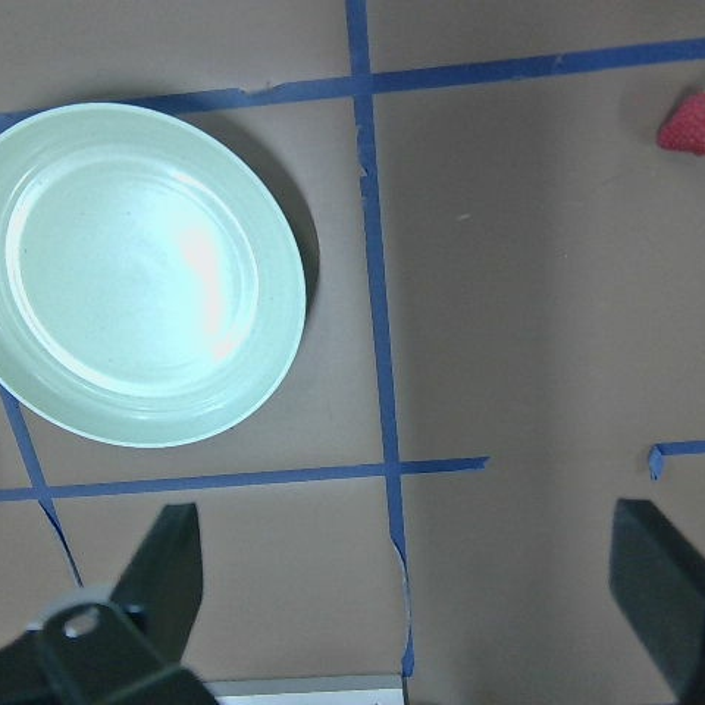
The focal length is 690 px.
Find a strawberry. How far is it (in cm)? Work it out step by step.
Position in the image: (701, 125)
Edges: (693, 152), (703, 92)
Size in the image = √((703 - 693)² + (152 - 92)²) = 61 px
Physical size ≈ 2.8 cm
Depth = focal length · physical size / size in the image = 690 · 2.8 / 61 = 31.7 cm
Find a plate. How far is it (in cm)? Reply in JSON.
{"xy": [127, 278], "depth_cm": 39.0}
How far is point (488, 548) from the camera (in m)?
0.472
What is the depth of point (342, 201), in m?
0.375
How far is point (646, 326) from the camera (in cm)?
40.1
